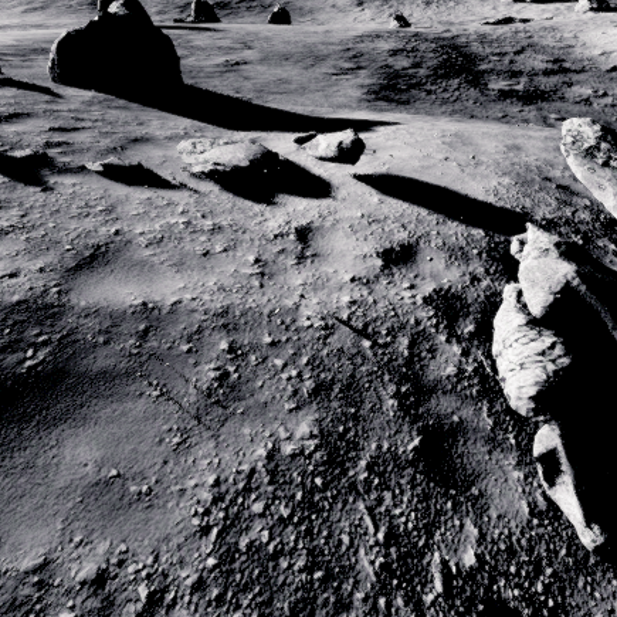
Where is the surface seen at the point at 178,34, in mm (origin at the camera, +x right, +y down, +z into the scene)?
(-6431, -13519, 20897)

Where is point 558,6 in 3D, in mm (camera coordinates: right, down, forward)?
(27540, -33788, 52172)

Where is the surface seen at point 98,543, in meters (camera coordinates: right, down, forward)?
(-1.04, 1.16, 2.22)

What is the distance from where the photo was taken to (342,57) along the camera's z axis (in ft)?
64.2

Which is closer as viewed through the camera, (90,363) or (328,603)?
(328,603)

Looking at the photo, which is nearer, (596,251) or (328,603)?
(328,603)

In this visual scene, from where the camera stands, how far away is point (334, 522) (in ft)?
8.57

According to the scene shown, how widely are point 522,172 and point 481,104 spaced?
993 centimetres

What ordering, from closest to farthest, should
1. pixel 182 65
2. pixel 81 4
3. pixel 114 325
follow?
pixel 114 325 < pixel 182 65 < pixel 81 4

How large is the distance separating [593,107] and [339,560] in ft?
69.6

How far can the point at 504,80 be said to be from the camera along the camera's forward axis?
20.1 metres

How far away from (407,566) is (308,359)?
4.69 ft

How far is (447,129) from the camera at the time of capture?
9.83 meters

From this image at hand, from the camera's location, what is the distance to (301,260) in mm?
4572

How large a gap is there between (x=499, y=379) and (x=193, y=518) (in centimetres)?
215

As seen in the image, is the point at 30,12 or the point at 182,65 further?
the point at 30,12

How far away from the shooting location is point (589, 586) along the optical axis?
104 inches

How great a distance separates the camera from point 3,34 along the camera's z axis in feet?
63.5

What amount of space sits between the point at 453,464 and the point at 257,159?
15.3 ft

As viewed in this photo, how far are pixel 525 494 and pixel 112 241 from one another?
149 inches

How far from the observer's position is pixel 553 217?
6117 mm

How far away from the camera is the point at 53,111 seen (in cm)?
763

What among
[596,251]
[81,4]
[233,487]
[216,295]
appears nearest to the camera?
[233,487]
